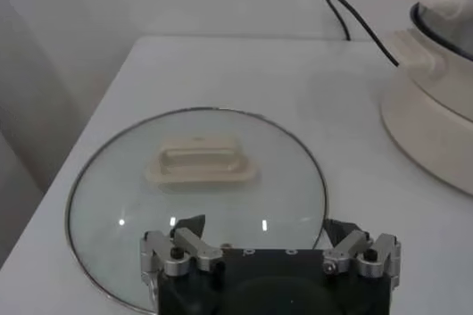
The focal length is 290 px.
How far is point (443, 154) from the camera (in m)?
0.35
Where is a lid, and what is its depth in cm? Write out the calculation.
Position in the image: (262, 205)
Opposite edges: (70, 245), (309, 152)
Size in pixels = sqrt((309 - 70)^2 + (245 - 152)^2) = 256 px
Physical size ≈ 28.8 cm
Distance from the camera = focal length * physical size / size in pixels = 290 * 28.8 / 256 = 32.6 cm
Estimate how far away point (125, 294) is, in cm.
25.0
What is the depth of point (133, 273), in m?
0.26
